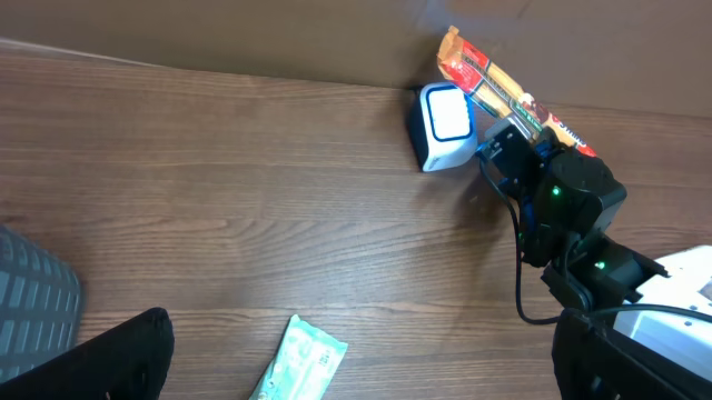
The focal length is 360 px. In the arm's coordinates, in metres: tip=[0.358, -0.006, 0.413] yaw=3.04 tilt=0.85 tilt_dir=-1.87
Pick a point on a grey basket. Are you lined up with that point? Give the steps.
Grey basket: pixel (40, 288)
Going straight down, the gripper lands at: (286, 338)
Offset right in the picture ~ -0.241 m
Offset up in the picture ~ 0.040 m
Picture right, in the arm's axes = (cos(yaw), sin(yaw)) = (cos(3.04), sin(3.04)) = (-0.995, 0.101)
Picture up, in the arm's axes = (-sin(yaw), cos(yaw)) = (-0.101, -0.995)
Move = offset right * picture right + offset up * picture up = -0.241 * (-0.995, 0.101) + 0.040 * (-0.101, -0.995) = (0.236, -0.064) m
Goal = tip + move = (0.358, -0.006) + (0.236, -0.064) = (0.594, -0.070) m
Length of the move = sqrt(0.236**2 + (-0.064)**2) = 0.245 m
Lined up (within 0.02 m)? 0.245 >= 0.02, so no
